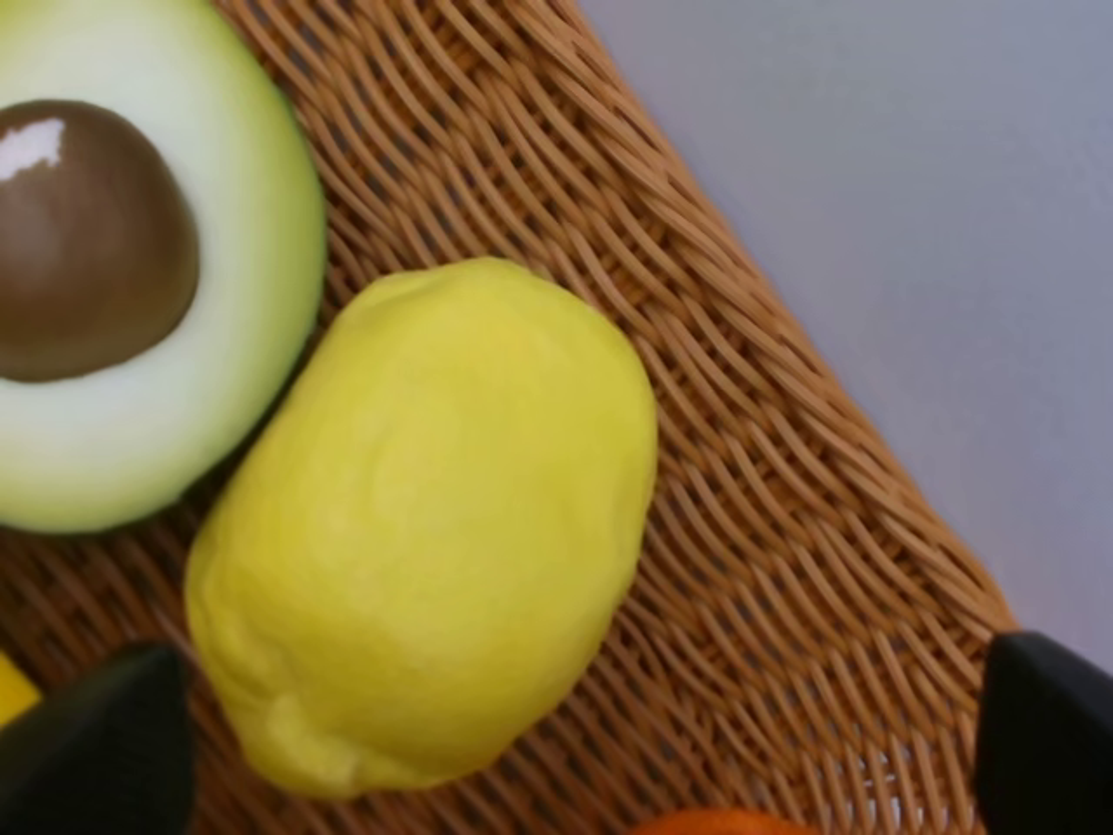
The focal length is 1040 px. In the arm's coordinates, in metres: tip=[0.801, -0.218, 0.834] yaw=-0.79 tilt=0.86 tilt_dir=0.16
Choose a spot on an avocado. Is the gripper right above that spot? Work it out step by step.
Avocado: at (122, 261)
Spot straight below the gripper: (508, 696)
Gap right in the picture ≈ -0.048 m
Gap up in the picture ≈ 0.054 m
Picture right, in the arm's axes = (cos(yaw), sin(yaw)) = (cos(-0.79), sin(-0.79)) = (0.704, -0.710)
Picture up, in the arm's axes = (-sin(yaw), cos(yaw)) = (0.710, 0.704)
Move = gap right × picture right + gap up × picture up = -0.048 × (0.704, -0.710) + 0.054 × (0.710, 0.704) = (0.005, 0.072) m
Target = tip + move = (0.801, -0.218) + (0.005, 0.072) = (0.806, -0.146) m
Distance to move = √(0.005² + 0.072²) = 0.072 m
Lined up (within 0.02 m)? 0.072 ≥ 0.02, so no
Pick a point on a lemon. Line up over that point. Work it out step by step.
Lemon: at (426, 524)
Spot straight below the gripper: (508, 696)
Gap right in the picture ≈ -0.013 m
Gap up in the picture ≈ 0.021 m
Picture right, in the arm's axes = (cos(yaw), sin(yaw)) = (cos(-0.79), sin(-0.79)) = (0.704, -0.710)
Picture up, in the arm's axes = (-sin(yaw), cos(yaw)) = (0.710, 0.704)
Move = gap right × picture right + gap up × picture up = -0.013 × (0.704, -0.710) + 0.021 × (0.710, 0.704) = (0.006, 0.024) m
Target = tip + move = (0.801, -0.218) + (0.006, 0.024) = (0.807, -0.194) m
Distance to move = √(0.006² + 0.024²) = 0.025 m
Lined up before the move (within 0.02 m)? 0.025 ≥ 0.02, so no
